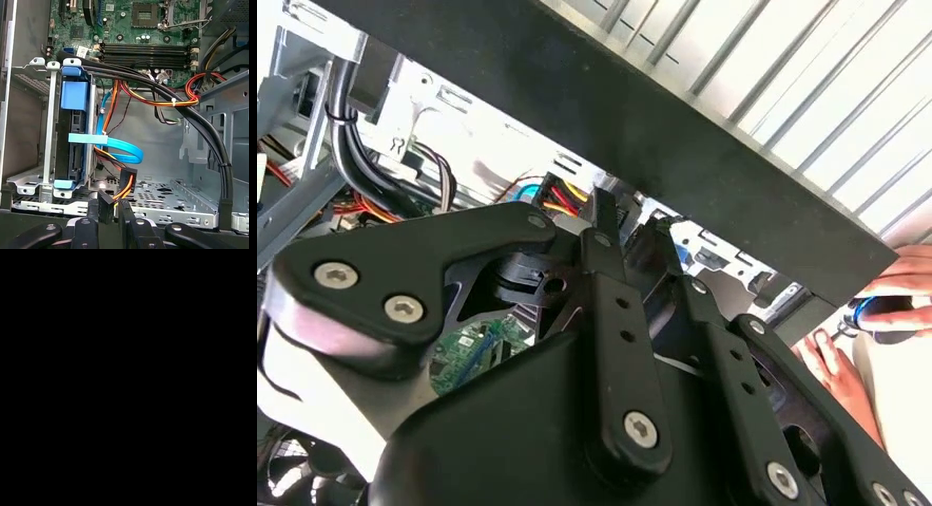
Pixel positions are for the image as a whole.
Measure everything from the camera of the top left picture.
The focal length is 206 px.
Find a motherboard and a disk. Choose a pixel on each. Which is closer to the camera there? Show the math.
Motherboard: at (148, 31), depth: about 33.1 cm
Disk: at (64, 124), depth: about 19.6 cm
Comparison: 19.6 < 33.1
Closer: disk
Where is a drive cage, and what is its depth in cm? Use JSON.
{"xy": [49, 129], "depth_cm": 19.6}
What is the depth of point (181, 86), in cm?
31.8
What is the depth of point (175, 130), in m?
0.34
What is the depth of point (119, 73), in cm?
26.3
